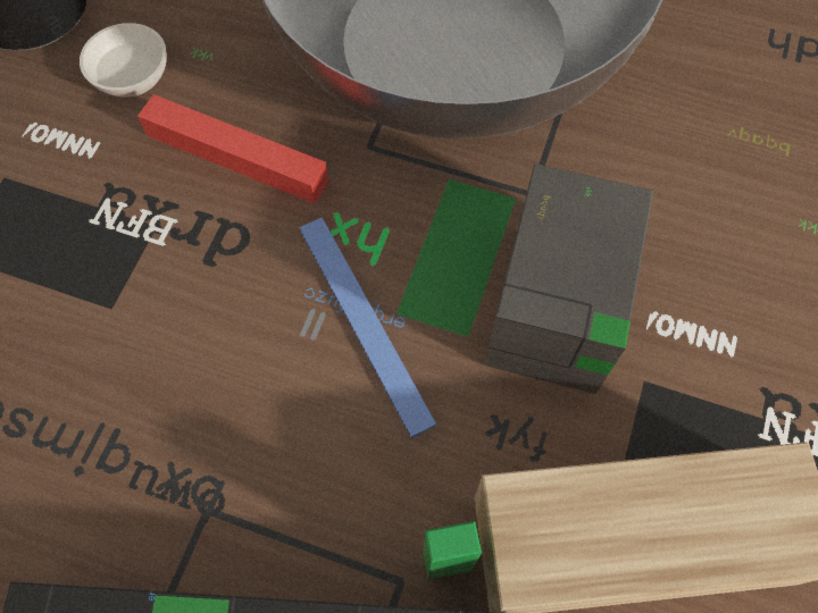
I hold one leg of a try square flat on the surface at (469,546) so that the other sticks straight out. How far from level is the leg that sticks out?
89°

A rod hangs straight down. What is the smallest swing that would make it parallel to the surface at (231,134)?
90°

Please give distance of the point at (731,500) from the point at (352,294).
21 cm

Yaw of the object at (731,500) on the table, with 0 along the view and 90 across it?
85°

